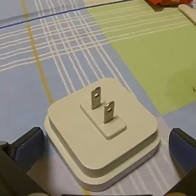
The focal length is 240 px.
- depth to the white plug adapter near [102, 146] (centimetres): 13
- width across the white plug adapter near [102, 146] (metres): 0.06
